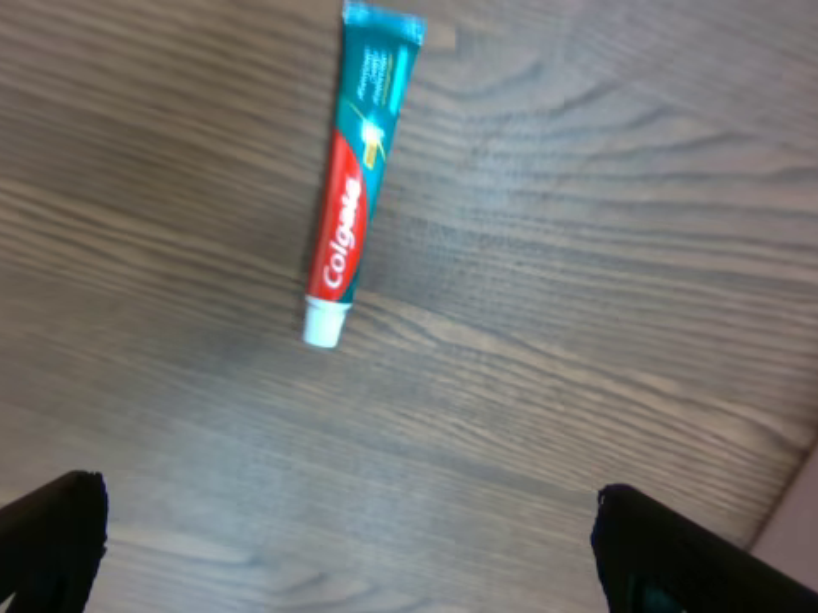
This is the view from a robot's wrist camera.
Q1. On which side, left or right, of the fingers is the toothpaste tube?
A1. Right.

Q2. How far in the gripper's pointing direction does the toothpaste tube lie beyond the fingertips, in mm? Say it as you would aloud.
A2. One hundred eighty-seven millimetres.

